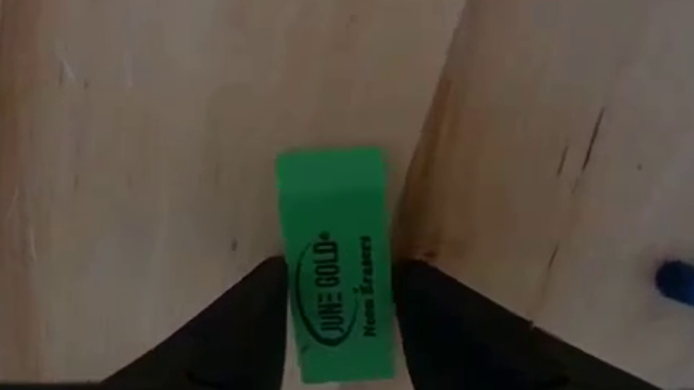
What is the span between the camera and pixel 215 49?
3.61 inches

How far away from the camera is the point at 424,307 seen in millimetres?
90

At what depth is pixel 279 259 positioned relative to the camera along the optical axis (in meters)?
0.101

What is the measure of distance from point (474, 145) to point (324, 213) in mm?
31

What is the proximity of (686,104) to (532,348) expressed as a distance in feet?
0.196

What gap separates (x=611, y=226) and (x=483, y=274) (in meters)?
0.026

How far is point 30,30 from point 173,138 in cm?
3.1

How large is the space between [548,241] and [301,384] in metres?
0.060

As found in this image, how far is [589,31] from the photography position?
0.095 metres

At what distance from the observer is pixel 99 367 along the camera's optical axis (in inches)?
4.41

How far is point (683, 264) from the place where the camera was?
4.28 inches

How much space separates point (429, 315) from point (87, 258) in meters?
0.068

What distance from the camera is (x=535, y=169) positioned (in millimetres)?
102

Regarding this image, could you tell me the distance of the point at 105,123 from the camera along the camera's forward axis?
9.5cm

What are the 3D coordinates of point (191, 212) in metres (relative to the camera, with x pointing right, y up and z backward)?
(-0.030, -0.003, -0.101)

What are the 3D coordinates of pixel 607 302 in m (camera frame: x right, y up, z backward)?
(0.053, -0.022, -0.112)

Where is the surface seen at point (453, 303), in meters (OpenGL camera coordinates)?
(0.016, -0.017, -0.084)

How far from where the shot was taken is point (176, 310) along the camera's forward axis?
0.355 ft
